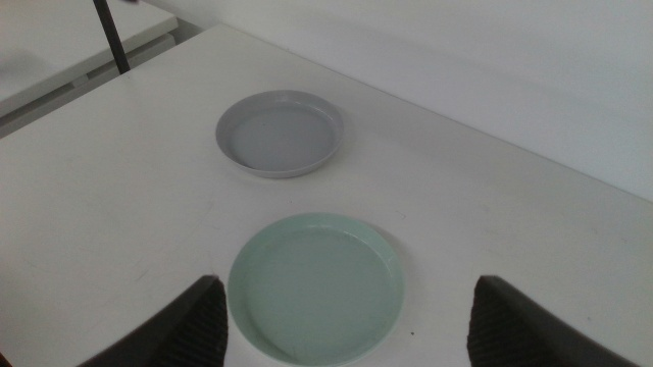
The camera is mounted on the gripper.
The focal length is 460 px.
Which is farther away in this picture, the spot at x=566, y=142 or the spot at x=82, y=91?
The spot at x=82, y=91 is further.
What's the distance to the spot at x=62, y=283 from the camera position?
Its depth is about 52.7 cm.
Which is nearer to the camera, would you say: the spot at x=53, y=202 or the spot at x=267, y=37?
Going with the spot at x=53, y=202.
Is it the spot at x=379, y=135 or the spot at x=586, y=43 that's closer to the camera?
The spot at x=586, y=43.
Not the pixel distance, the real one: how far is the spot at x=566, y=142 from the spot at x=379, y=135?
That's roughly 25.5 cm.
